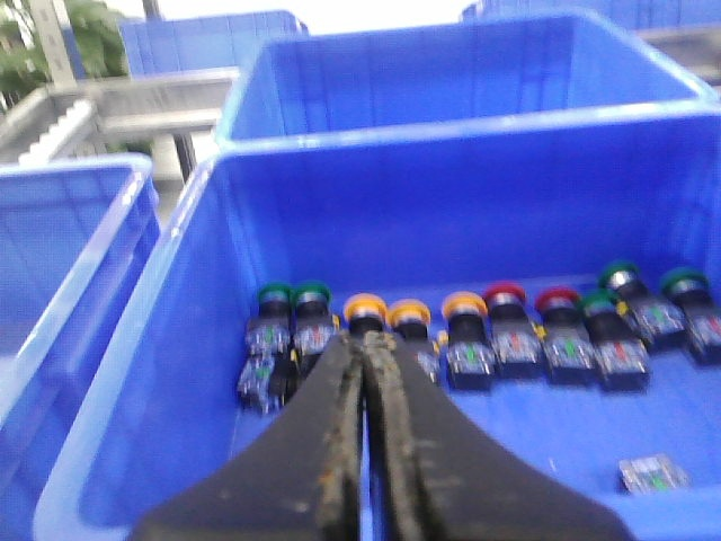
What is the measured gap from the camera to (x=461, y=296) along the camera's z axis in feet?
1.537

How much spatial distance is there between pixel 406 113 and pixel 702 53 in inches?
27.54

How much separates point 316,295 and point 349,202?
88 mm

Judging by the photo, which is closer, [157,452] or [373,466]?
[373,466]

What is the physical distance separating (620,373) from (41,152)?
85.3 centimetres

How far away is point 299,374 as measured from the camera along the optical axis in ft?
1.397

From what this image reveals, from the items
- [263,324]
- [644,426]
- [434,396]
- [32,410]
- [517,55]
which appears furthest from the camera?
[517,55]

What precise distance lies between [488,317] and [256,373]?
19.5cm

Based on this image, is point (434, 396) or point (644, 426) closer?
point (434, 396)

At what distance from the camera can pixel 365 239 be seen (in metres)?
0.490

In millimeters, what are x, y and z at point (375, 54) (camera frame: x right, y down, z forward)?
(18, -245, 712)

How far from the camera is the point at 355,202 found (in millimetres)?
468

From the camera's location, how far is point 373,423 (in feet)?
0.342

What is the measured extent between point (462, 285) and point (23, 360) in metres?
0.361

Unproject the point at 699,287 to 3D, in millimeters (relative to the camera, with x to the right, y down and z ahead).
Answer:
(277, 35, 457)

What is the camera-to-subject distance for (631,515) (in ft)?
0.626

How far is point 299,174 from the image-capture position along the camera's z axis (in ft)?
1.480

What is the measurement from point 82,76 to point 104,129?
0.978 feet

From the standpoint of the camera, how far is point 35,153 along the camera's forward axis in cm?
86.3

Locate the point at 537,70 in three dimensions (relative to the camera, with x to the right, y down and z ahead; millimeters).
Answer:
(232, -230, 731)

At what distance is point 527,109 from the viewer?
75.8 centimetres

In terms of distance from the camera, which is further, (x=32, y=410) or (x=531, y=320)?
(x=531, y=320)

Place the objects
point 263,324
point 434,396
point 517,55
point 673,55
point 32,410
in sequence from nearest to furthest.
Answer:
point 434,396, point 32,410, point 263,324, point 517,55, point 673,55
